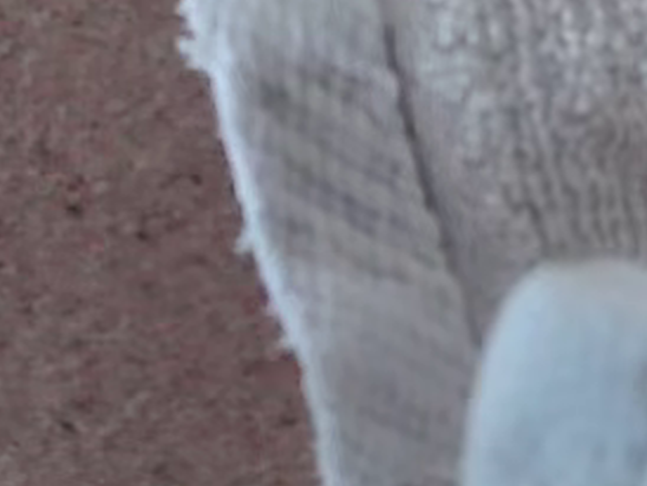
Input: How far back from the lens is the surface at (48, 343) (centimeters)? A rough figure will do.
Output: 12 cm
Input: how far is it the surface at (173, 192) to the surface at (367, 178)
(in centimeters) A rough figure will do.
Output: 2 cm
Input: Range to the surface at (159, 55) (centimeters)? A rough figure will do.
Output: 12 cm
